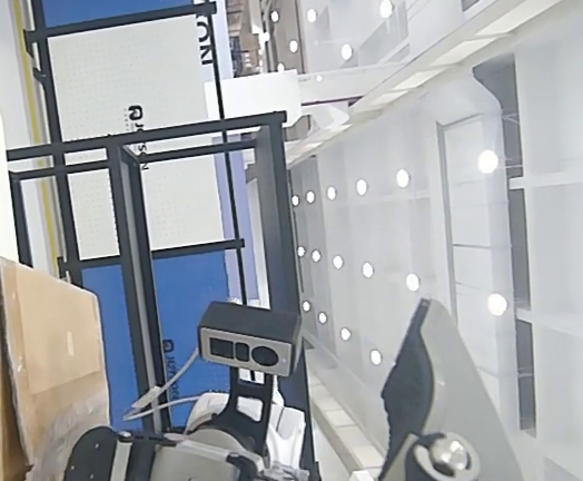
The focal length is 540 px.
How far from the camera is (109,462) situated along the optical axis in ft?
0.992

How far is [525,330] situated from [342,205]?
104.11 inches

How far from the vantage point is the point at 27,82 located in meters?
2.883

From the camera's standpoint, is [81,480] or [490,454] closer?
[490,454]

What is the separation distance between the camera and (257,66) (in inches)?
260.99

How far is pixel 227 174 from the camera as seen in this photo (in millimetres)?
3231

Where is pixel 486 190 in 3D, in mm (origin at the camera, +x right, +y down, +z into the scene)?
(1857, -468, 5779)

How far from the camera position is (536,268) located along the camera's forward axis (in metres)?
5.347

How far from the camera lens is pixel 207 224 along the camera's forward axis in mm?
3223

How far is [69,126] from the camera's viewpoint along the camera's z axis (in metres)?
3.059

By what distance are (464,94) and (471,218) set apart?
3.972 feet

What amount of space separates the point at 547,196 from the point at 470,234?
823 millimetres

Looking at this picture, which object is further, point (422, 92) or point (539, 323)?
point (422, 92)

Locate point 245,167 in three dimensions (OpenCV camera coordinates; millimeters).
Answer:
(-290, -458, 3432)

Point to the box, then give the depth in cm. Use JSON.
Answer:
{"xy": [33, 323], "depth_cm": 27.4}

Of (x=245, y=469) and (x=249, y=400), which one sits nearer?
(x=245, y=469)

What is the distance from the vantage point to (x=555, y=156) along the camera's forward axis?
516.8cm

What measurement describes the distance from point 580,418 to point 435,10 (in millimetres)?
3853
